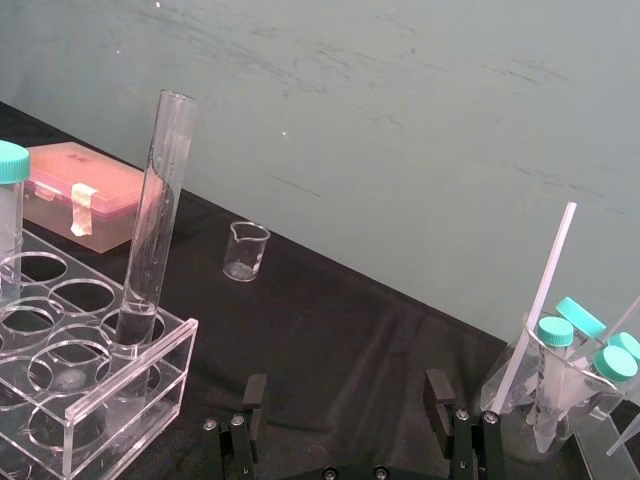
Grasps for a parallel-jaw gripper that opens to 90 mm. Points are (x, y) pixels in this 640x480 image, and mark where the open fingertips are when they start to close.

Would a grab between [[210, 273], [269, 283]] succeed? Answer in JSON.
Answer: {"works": false, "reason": "misses"}

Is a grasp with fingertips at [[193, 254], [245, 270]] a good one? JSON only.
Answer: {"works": false, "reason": "finger_hits_object"}

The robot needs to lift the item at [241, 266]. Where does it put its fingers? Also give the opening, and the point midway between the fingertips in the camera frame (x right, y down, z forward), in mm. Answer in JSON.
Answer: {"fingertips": [[215, 255], [265, 270]], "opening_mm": 51, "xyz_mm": [-82, 16, 387]}

